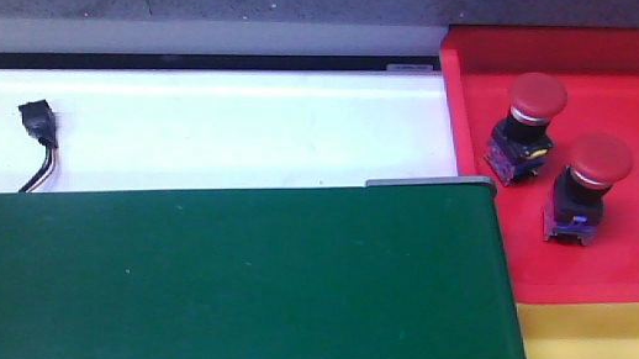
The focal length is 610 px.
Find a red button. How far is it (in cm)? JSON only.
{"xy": [537, 94], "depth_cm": 39.5}
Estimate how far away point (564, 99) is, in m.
0.393
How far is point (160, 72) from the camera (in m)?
0.504
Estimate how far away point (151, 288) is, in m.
0.325
